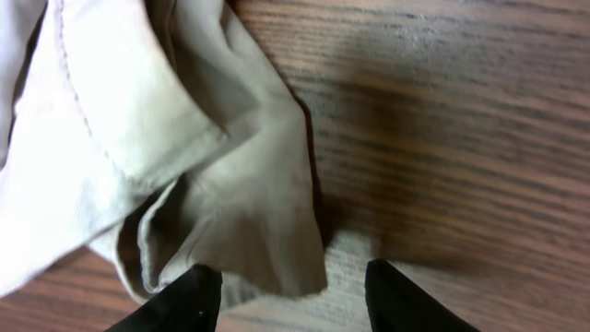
Operator: Along the tool's up/down axis, how far is the cloth at x=154, y=173 from the gripper's pointing line? Spell it out.
Robot: Four centimetres up.
Operator: Which way is the cloth at x=154, y=173 from the fingertips, left or right, and how far? Spell it out.
Robot: Three centimetres to the left.
Operator: distance from camera to the cloth at x=154, y=173? Spell it out.
Robot: Seven centimetres.
